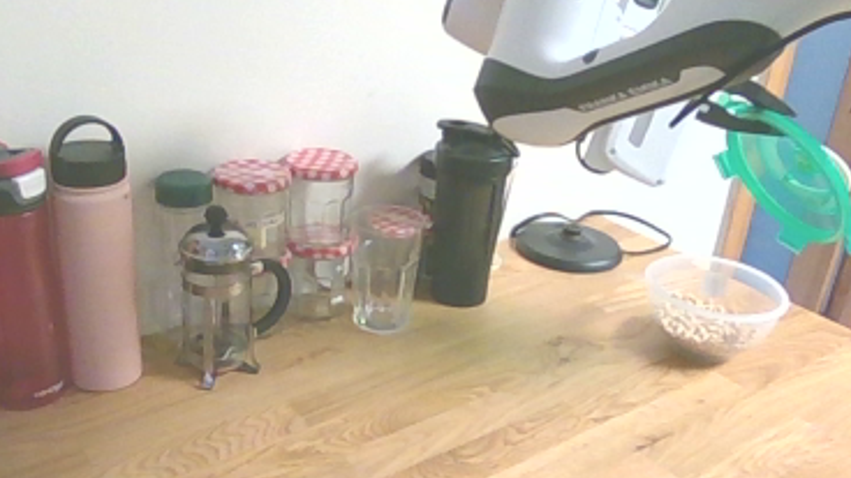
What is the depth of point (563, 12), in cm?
67.6
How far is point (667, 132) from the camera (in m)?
0.836
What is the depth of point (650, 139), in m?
0.837
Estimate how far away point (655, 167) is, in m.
0.845
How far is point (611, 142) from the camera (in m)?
0.833
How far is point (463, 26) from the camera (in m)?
0.777
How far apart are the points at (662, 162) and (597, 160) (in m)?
0.059
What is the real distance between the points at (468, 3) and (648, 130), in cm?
20.9
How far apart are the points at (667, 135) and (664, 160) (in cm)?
2.3
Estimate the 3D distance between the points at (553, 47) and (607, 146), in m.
0.186
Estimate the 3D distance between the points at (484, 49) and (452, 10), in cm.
4.7
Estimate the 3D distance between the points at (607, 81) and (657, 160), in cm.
25.8
